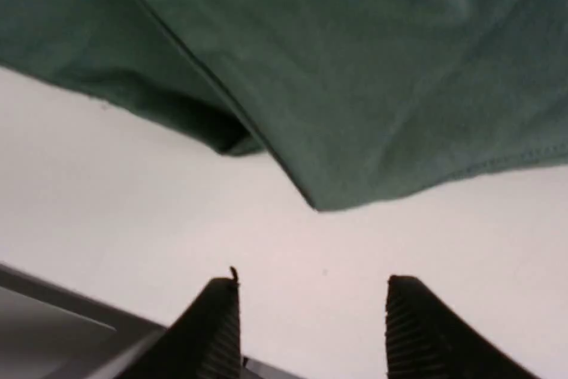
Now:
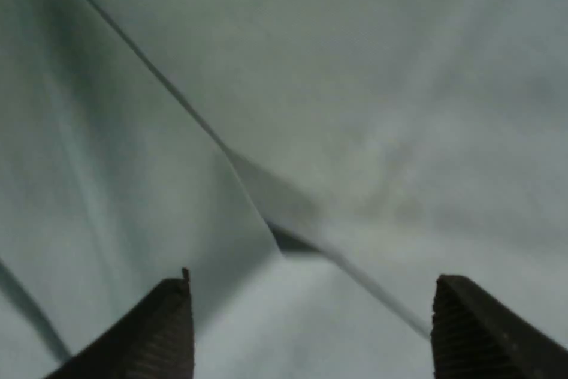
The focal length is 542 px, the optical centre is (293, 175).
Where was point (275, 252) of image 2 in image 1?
out of view
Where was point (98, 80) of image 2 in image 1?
out of view
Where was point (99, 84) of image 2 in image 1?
out of view
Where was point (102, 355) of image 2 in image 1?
on the gripper
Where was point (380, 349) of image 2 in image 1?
out of view
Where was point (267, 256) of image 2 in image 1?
out of view
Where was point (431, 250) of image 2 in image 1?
out of view
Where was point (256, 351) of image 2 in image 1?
out of view
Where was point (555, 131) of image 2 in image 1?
out of view
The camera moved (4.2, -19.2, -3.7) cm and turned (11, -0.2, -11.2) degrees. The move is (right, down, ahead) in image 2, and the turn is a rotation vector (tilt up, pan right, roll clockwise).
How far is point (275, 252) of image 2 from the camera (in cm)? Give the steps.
Match in image 1: out of view, so can't triangulate
Depth ≈ 17.9 cm
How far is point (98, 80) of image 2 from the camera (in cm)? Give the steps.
Match in image 1: out of view, so can't triangulate
Depth ≈ 17.9 cm
